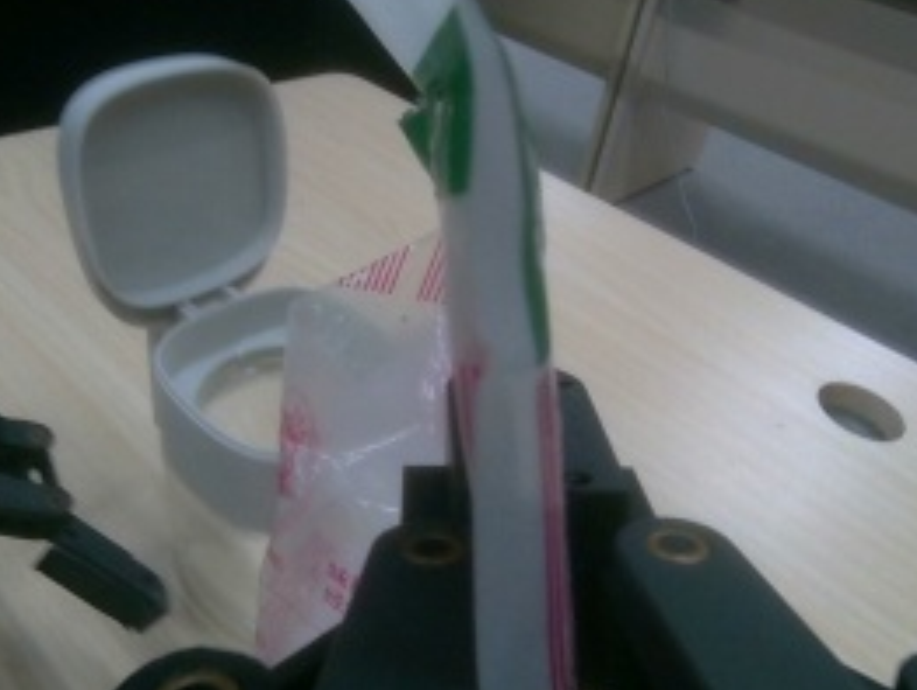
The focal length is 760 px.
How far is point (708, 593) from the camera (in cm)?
6.4
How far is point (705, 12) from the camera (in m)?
1.59
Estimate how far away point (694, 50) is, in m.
1.64
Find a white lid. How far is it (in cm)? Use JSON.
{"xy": [173, 159], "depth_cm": 23.2}
